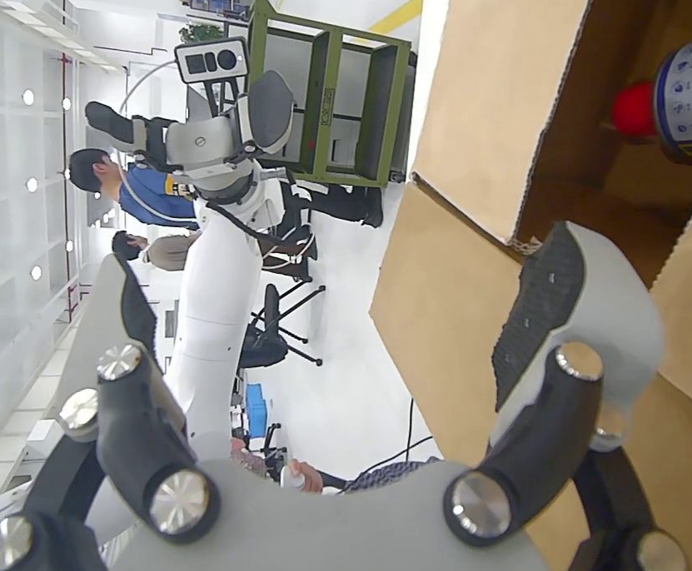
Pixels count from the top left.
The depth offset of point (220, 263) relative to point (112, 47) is -4.837 metres.
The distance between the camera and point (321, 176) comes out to 1.742 metres.
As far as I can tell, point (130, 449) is 0.069 metres from the camera.
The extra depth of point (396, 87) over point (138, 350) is 1.561 metres.
